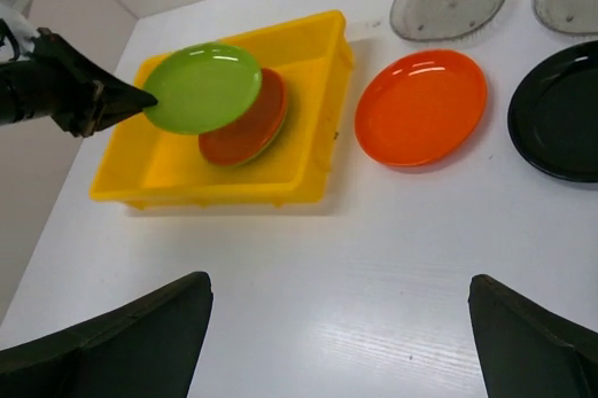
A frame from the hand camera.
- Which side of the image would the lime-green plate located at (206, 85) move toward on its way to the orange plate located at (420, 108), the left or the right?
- Right.
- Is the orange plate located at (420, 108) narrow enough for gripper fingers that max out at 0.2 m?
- Yes.
